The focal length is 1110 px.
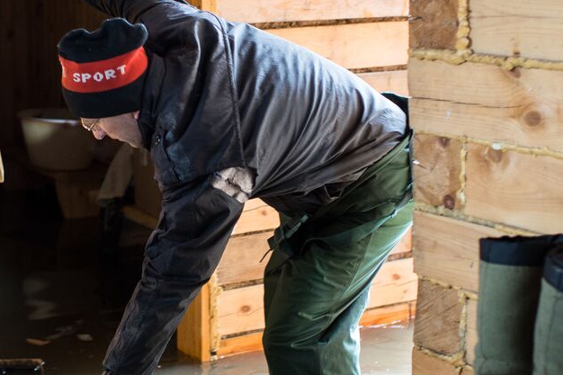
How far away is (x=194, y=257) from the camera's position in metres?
2.64

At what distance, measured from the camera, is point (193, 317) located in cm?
460

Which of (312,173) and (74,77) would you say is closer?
(74,77)

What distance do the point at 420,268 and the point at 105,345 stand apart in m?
2.46

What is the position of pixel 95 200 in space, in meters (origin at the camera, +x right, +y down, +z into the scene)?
(-1.10, 0.08, 6.55)

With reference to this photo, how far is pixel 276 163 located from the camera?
301 centimetres

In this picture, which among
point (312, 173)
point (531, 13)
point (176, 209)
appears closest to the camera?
point (531, 13)

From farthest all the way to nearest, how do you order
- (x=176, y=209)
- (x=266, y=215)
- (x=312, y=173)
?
(x=266, y=215) → (x=312, y=173) → (x=176, y=209)

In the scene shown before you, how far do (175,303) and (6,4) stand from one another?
18.2 feet

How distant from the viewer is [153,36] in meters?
2.92

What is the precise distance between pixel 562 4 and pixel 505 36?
0.15 metres

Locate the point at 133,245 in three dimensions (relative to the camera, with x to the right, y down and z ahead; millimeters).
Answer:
(-834, 325, 6240)

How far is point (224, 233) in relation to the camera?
2.69 metres

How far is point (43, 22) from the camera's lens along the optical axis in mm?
7778

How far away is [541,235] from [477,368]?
0.32 metres

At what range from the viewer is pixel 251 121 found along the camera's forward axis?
287cm

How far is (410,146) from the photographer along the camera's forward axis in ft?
11.1

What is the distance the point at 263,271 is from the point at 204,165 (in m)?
2.00

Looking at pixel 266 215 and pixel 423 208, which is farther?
pixel 266 215

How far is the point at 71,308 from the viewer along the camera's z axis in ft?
16.9

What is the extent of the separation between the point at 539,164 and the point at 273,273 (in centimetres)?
148

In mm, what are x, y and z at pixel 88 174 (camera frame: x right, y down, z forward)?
(-1197, -79, 6845)

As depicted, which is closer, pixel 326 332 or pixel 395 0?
pixel 326 332
